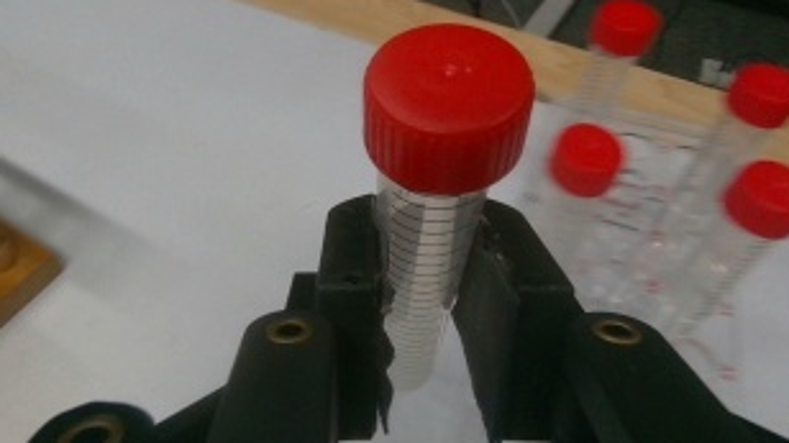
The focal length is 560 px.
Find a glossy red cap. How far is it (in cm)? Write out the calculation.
Pixel: (587, 157)
Endpoints: (571, 190), (602, 128)
Apparent span = sqrt((602 - 571)^2 + (190 - 128)^2) = 69 px
True span ≈ 2.1 cm
Depth = focal length * true span / apparent span = 560 * 2.1 / 69 = 17.0 cm
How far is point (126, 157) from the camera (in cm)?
33.7
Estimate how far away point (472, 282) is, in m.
0.090
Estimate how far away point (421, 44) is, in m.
0.060
